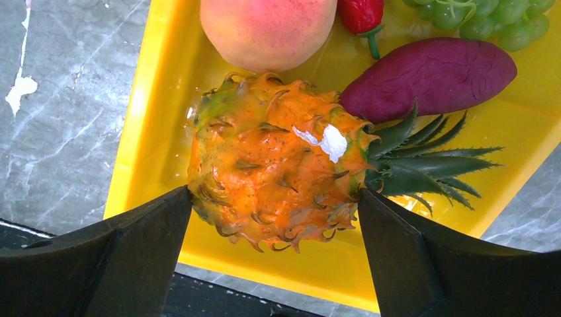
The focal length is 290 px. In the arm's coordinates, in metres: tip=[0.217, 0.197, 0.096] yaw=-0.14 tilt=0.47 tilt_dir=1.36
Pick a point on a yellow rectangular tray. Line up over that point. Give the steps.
Yellow rectangular tray: at (515, 122)
Where the gripper would land: (274, 193)
Offset right in the image: about 0.166 m
Offset up in the image: about 0.020 m
Image right, in the arm's axes = (cos(yaw), sin(yaw)) = (cos(-0.14), sin(-0.14)) = (0.990, -0.140)
Image up, in the arm's axes = (-sin(yaw), cos(yaw)) = (0.140, 0.990)
Move = offset right * image right + offset up * image up = 0.166 * (0.990, -0.140) + 0.020 * (0.140, 0.990) = (0.167, -0.003) m
Target = tip + move = (0.217, 0.197) + (0.167, -0.003) = (0.384, 0.194) m
Length of the move = sqrt(0.167^2 + (-0.003)^2) = 0.167 m
Lined up already (within 0.02 m)? 0.167 >= 0.02, so no
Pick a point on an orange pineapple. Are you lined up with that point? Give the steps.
Orange pineapple: at (287, 155)
Where the gripper would land: (274, 193)
Offset right in the image: about 0.006 m
Offset up in the image: about 0.029 m
Image right, in the arm's axes = (cos(yaw), sin(yaw)) = (cos(-0.14), sin(-0.14)) = (0.990, -0.140)
Image up, in the arm's axes = (-sin(yaw), cos(yaw)) = (0.140, 0.990)
Move = offset right * image right + offset up * image up = 0.006 * (0.990, -0.140) + 0.029 * (0.140, 0.990) = (0.010, 0.028) m
Target = tip + move = (0.217, 0.197) + (0.010, 0.028) = (0.227, 0.225) m
Length of the move = sqrt(0.010^2 + 0.028^2) = 0.030 m
Lined up (within 0.02 m)? 0.030 >= 0.02, so no
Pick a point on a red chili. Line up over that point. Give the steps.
Red chili: at (361, 23)
Where the gripper would land: (274, 193)
Offset right in the image: about 0.054 m
Offset up in the image: about 0.082 m
Image right, in the arm's axes = (cos(yaw), sin(yaw)) = (cos(-0.14), sin(-0.14)) = (0.990, -0.140)
Image up, in the arm's axes = (-sin(yaw), cos(yaw)) = (0.140, 0.990)
Move = offset right * image right + offset up * image up = 0.054 * (0.990, -0.140) + 0.082 * (0.140, 0.990) = (0.065, 0.074) m
Target = tip + move = (0.217, 0.197) + (0.065, 0.074) = (0.282, 0.271) m
Length of the move = sqrt(0.065^2 + 0.074^2) = 0.098 m
Lined up already (within 0.02 m)? 0.098 >= 0.02, so no
